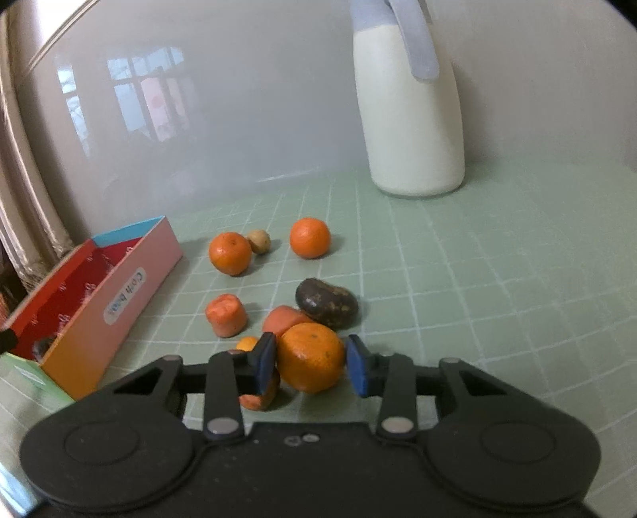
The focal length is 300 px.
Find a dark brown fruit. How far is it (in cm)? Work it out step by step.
Pixel: (333, 306)
Endpoints: (295, 293), (357, 314)
Apparent span = √((357 - 295)² + (314 - 293)²) = 65 px
Real span ≈ 4.2 cm
Depth = focal length · real span / apparent span = 300 · 4.2 / 65 = 19.4 cm
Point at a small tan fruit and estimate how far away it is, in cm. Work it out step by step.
Pixel: (257, 238)
Endpoints: (254, 229), (265, 253)
Apparent span = √((265 - 254)² + (253 - 229)²) = 26 px
Real span ≈ 2.6 cm
Depth = focal length · real span / apparent span = 300 · 2.6 / 26 = 30.0 cm
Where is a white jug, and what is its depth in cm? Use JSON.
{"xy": [405, 81], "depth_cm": 25.2}
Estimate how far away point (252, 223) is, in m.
0.376
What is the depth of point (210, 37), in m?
0.342
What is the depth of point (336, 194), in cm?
39.0
